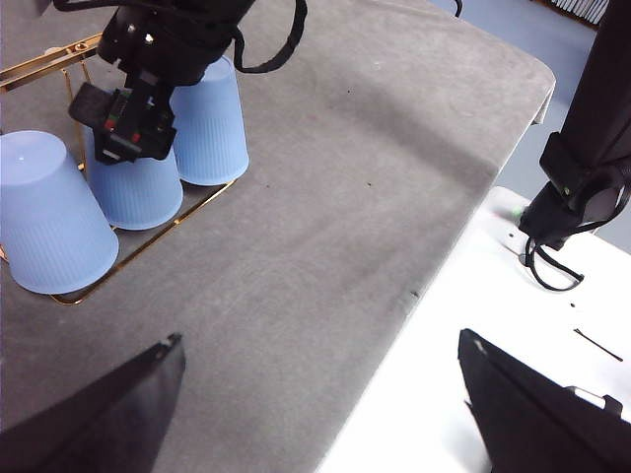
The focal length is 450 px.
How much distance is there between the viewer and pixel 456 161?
634 mm

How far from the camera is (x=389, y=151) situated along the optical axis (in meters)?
0.618

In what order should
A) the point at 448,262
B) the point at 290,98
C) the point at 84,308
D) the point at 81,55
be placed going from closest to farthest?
the point at 81,55, the point at 84,308, the point at 448,262, the point at 290,98

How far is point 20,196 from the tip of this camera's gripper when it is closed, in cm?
26.8

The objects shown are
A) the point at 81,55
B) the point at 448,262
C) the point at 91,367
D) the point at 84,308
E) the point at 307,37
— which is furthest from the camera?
the point at 307,37

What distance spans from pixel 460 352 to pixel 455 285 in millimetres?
394

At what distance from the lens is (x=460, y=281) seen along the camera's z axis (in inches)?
19.83

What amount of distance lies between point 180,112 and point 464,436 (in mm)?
387

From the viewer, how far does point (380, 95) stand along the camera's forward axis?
69.3 cm

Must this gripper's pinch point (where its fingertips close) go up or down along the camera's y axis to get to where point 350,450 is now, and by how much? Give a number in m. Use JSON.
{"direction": "down", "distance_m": 0.149}

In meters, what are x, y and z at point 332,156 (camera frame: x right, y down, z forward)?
(0.013, -0.107, 0.589)

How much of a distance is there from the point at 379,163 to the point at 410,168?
0.145 feet

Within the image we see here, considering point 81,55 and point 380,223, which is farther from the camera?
point 380,223

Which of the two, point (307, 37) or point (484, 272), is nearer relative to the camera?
point (484, 272)

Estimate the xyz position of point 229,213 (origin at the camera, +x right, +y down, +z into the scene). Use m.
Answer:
(-0.104, -0.027, 0.499)

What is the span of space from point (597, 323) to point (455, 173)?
250 mm

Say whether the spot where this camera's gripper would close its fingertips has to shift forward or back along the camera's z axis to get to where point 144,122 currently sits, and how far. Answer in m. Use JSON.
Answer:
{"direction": "forward", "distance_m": 0.200}

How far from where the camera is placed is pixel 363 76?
2.342 feet

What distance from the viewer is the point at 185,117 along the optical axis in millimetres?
411

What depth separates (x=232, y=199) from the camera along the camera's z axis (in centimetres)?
51.1

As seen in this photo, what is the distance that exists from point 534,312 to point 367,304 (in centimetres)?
19.1

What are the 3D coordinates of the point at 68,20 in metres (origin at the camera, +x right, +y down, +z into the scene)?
(-0.372, -0.318, 0.656)

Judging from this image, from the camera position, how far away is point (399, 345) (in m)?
0.442

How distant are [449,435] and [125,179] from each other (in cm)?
35.3

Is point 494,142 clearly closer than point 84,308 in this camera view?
No

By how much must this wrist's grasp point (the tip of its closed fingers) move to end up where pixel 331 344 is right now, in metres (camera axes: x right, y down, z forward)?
(0.007, 0.073, 0.305)

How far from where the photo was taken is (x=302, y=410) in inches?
15.20
